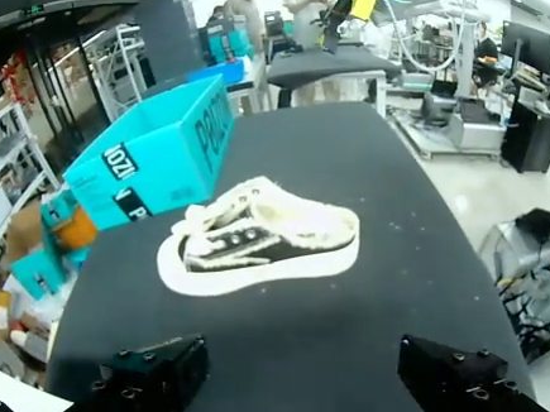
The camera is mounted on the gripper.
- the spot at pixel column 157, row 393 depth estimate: 6 centimetres
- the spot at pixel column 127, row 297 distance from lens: 34 centimetres
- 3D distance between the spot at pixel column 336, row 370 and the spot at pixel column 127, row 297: 31 centimetres
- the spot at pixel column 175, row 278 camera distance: 31 centimetres
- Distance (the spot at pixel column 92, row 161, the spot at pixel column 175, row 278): 28 centimetres
